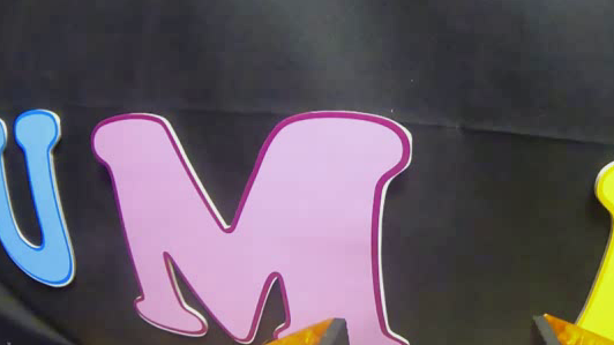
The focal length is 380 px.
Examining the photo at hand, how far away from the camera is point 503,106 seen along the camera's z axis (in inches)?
10.22

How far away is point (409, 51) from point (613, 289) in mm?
325

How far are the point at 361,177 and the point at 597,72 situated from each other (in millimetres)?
229

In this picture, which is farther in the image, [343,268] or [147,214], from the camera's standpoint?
[147,214]

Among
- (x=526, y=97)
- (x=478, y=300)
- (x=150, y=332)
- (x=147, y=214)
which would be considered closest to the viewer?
(x=526, y=97)

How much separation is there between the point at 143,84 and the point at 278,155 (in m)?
0.180

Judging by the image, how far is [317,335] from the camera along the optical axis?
0.132 metres

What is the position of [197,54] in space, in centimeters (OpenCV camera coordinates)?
(-11.3, -12.3, 33.1)

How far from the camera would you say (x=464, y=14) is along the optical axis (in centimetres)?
25.8

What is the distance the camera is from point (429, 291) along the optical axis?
1.020 feet

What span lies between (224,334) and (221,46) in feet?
1.147

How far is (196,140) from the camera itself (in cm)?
34.3

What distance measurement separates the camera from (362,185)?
0.997 ft

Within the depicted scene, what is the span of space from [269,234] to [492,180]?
0.204m

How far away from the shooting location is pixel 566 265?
26.6 cm

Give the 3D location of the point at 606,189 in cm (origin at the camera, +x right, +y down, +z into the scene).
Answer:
(24.7, 1.8, 23.6)

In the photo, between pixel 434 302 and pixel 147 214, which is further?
pixel 147 214

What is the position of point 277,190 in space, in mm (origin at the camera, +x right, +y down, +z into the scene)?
(-26, 18, 326)

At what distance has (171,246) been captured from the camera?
376 millimetres

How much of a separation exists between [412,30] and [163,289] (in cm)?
40.7

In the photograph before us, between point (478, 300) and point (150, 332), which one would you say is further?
point (150, 332)

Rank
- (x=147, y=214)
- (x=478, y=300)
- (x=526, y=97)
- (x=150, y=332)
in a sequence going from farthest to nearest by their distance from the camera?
(x=150, y=332) > (x=147, y=214) > (x=478, y=300) > (x=526, y=97)

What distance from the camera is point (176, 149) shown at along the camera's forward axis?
13.70 inches
